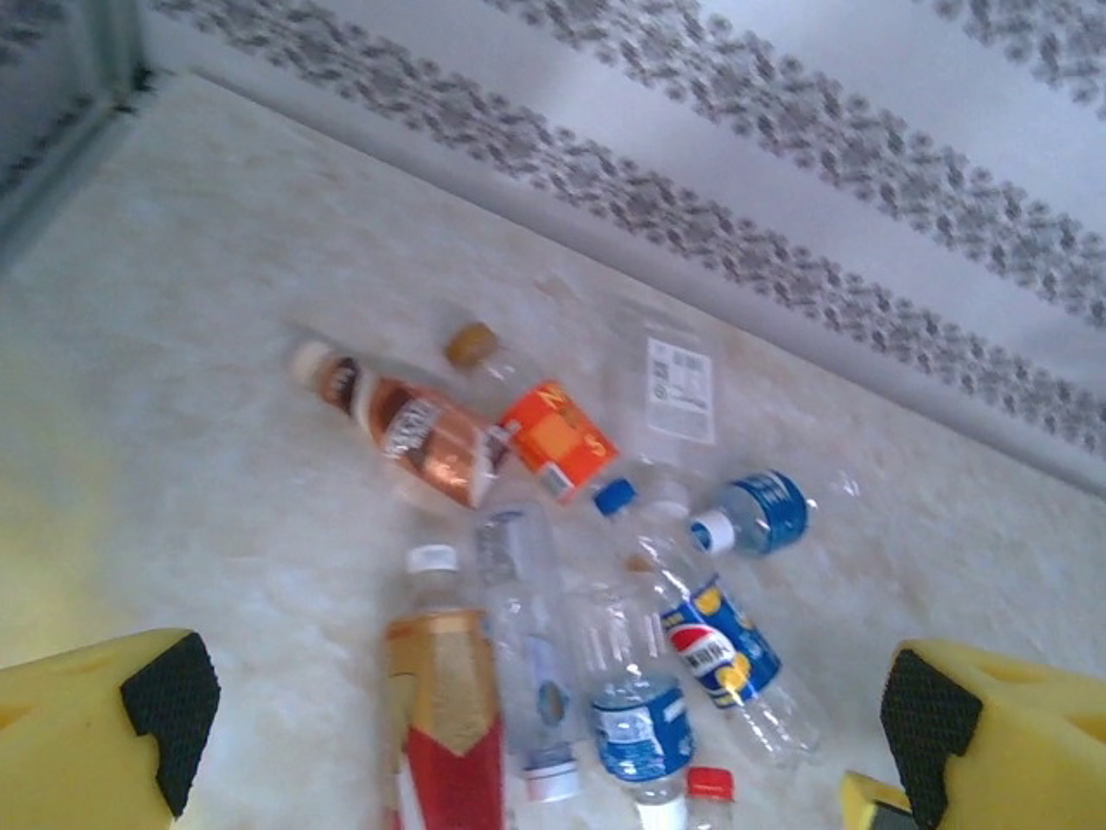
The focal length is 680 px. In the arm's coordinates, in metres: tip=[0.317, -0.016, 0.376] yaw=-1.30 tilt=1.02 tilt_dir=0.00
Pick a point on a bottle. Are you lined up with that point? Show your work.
Bottle: at (443, 701)
Going straight down, the gripper lands at: (288, 765)
Error right in the picture ≈ 0.070 m
Error up in the picture ≈ 0.031 m
Picture right, in the arm's axes = (cos(yaw), sin(yaw)) = (cos(-1.30), sin(-1.30)) = (0.267, -0.964)
Picture up, in the arm's axes = (-sin(yaw), cos(yaw)) = (0.964, 0.267)
Move = error right × picture right + error up × picture up = 0.070 × (0.267, -0.964) + 0.031 × (0.964, 0.267) = (0.049, -0.059) m
Target = tip + move = (0.317, -0.016) + (0.049, -0.059) = (0.366, -0.075) m
Length of the move = √(0.049² + (-0.059)²) = 0.077 m
Lined up (within 0.02 m)? 0.077 ≥ 0.02, so no
